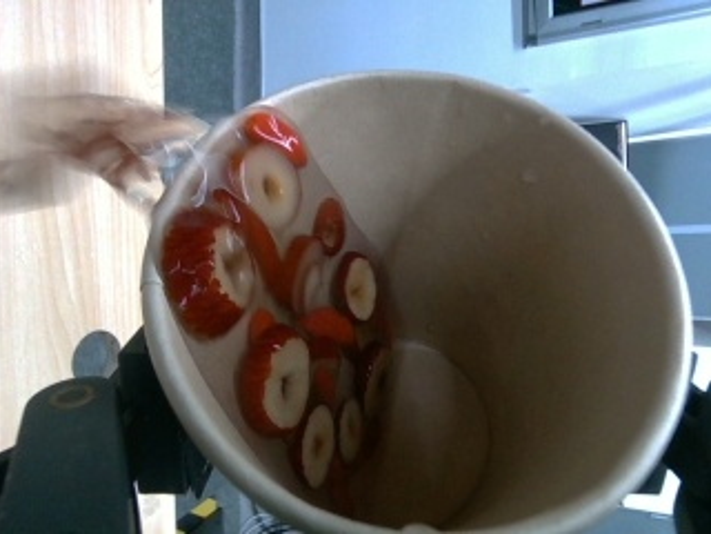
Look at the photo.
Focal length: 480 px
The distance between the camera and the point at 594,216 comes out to 87 millimeters.
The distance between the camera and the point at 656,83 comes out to 1305 millimeters.
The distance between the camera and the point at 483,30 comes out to 1348 millimeters.
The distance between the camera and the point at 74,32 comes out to 382 millimeters.
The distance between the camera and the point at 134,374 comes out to 72 millimeters.
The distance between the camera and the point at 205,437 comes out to 59 millimeters.
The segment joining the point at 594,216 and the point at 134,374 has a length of 81 millimeters.
